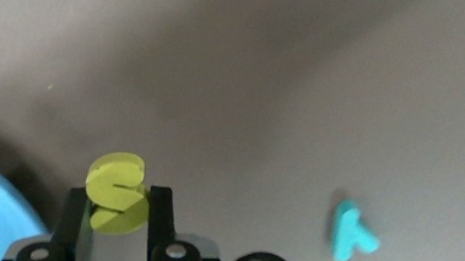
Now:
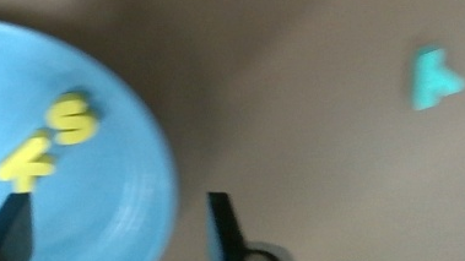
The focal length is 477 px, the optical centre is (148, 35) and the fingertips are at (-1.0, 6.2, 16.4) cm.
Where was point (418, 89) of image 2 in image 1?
[338, 240]
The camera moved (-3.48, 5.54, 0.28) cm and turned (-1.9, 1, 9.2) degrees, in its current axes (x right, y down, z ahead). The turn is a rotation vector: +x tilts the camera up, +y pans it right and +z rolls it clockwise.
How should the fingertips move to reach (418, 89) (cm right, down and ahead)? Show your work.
Match in image 1: (338, 240)
Lens distortion: small
With the camera's turn undone = (338, 240) rotated by (1.9, -1, -9.2) degrees = (355, 189)
Shift in y = 189 - 89 = 100 px
Pixels from centre = 189 - 35 = 154 px
Depth = (focal length × move down - pixels from centre × move ahead) / shift = (477 × 5.54 - 154 × 0.28) / 100 = (2642.58 - 43.12) / 100 = 2599.46 / 100 = 26.0 cm
Right of the camera = (x - centre x) × depth / focal length = (418 - 148) × 26.0 / 477 = 14.7 cm
Down from the camera = (y - centre y) × depth / focal length = (89 - 35) × 26.0 / 477 = 2.9 cm
From the fingertips = (right, down, depth) - fingertips = (14.7, 2.9, 26.0) - (-1.0, 6.2, 16.4) = (15.7, -3.3, 9.6) cm
Would closing now pinch that exact spot? no
